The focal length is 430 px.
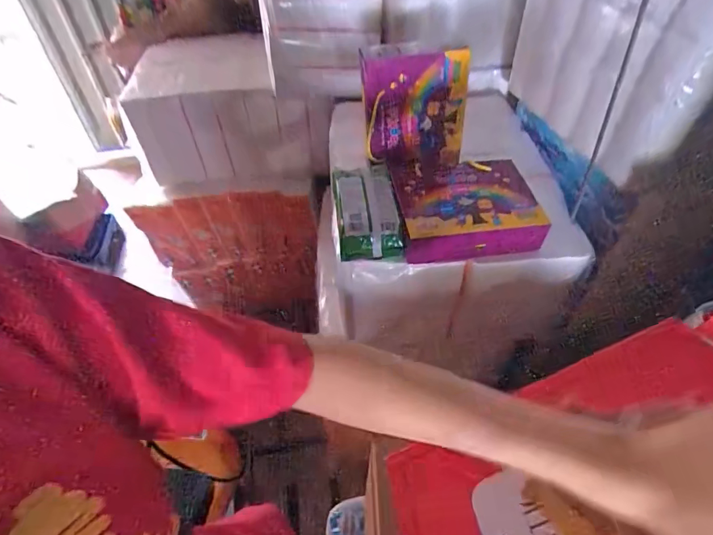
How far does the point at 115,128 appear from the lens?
2272 millimetres

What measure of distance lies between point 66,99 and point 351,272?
227.2 cm

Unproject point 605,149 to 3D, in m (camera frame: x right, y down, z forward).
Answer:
(0.469, -0.221, 0.786)

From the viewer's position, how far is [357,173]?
857mm

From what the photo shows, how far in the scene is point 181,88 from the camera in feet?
4.040

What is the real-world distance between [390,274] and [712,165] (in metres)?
0.592

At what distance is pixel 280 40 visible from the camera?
1022 millimetres

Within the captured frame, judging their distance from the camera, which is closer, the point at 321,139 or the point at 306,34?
the point at 306,34

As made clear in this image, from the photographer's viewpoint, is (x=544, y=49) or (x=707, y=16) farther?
(x=544, y=49)

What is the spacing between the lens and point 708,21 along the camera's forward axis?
1.931 feet

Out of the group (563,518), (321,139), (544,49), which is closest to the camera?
(563,518)

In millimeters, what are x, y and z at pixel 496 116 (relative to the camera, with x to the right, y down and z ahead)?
(349, -372, 1046)

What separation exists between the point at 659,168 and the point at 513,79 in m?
0.508

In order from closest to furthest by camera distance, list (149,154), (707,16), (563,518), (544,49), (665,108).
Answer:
(563,518) < (707,16) < (665,108) < (544,49) < (149,154)

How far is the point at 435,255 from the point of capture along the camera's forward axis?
2.503ft

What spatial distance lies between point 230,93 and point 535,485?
46.62 inches

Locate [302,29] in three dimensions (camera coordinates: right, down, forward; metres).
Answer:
(-0.124, -0.554, 1.010)

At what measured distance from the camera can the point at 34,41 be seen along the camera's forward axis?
2.129m

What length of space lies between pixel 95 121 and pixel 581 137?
234.2 centimetres

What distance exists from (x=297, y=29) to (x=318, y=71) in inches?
5.22

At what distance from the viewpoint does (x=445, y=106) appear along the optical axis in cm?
83.2

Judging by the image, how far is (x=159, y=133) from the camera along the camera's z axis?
134.0cm

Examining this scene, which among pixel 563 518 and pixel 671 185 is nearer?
pixel 563 518
